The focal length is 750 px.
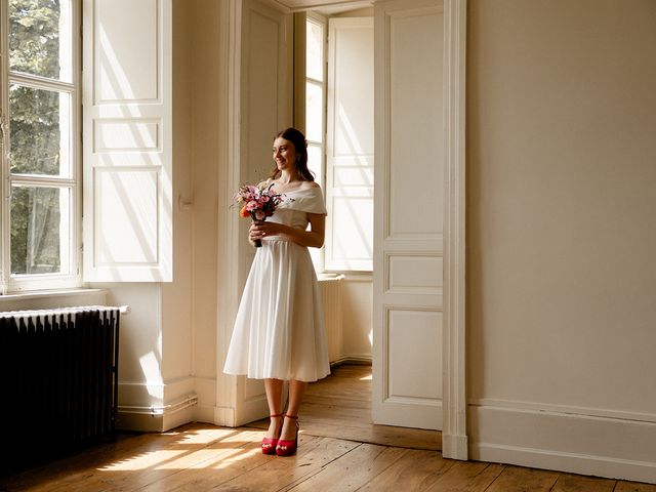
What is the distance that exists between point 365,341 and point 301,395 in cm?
282

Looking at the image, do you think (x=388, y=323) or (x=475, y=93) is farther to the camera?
(x=388, y=323)

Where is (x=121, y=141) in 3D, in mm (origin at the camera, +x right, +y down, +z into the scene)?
(-1233, -621, 4449)

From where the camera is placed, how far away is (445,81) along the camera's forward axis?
398 centimetres

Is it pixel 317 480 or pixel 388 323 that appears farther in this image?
pixel 388 323

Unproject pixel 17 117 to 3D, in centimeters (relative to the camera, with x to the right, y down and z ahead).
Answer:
(-172, -72, 414)

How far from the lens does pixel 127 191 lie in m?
4.44

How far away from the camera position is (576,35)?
3.74 m

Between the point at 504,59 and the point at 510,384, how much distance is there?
1.70 metres

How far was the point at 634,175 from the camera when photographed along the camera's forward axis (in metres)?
3.62

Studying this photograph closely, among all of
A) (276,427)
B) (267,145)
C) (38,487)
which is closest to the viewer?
(38,487)

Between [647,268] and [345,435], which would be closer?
[647,268]

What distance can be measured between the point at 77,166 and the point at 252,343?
5.12 ft

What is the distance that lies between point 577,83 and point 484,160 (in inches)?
23.4

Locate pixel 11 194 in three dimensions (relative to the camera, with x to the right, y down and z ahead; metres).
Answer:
(-1.74, -0.28, 4.10)

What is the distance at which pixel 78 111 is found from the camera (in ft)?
14.7

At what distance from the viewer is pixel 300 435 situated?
4.42 meters

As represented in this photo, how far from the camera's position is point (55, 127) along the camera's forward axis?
4391mm

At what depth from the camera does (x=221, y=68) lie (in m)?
4.59

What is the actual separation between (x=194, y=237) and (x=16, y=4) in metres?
1.65

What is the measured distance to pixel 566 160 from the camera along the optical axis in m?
3.77

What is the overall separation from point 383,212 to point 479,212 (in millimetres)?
891

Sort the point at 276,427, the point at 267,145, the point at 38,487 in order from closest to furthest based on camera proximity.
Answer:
the point at 38,487, the point at 276,427, the point at 267,145
